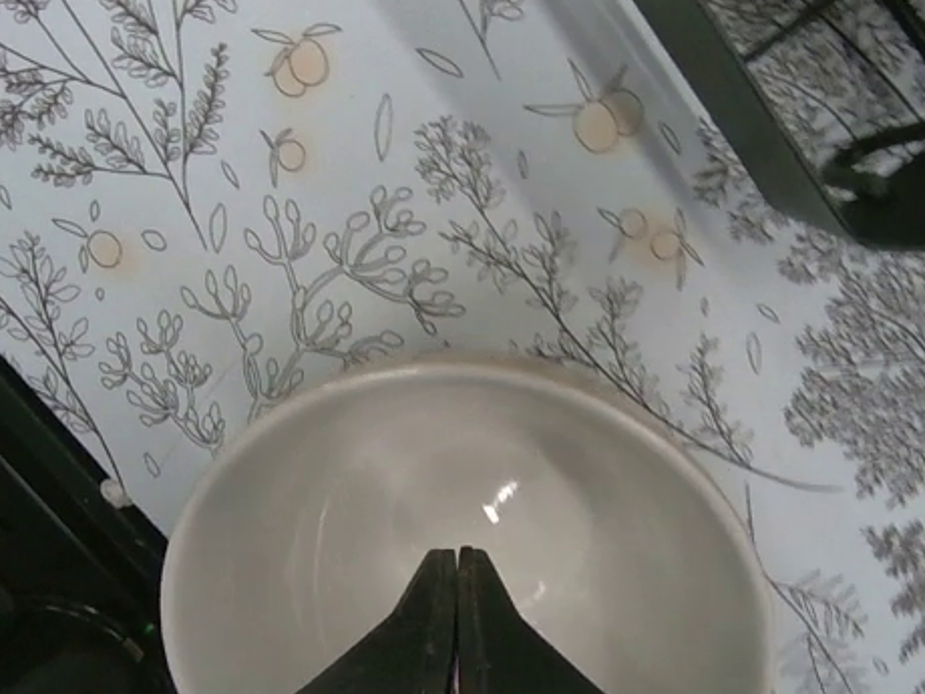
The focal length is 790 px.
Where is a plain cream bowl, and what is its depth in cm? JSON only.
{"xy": [391, 461], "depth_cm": 19.4}
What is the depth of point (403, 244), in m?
0.182
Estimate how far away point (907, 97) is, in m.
0.156
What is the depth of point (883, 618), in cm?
20.1
